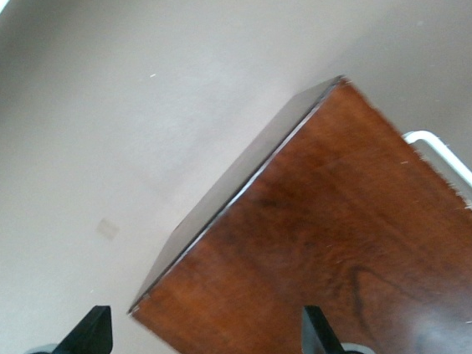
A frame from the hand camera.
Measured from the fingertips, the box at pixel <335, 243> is 13.7 centimetres away.
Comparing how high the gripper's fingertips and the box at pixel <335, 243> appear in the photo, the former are lower.
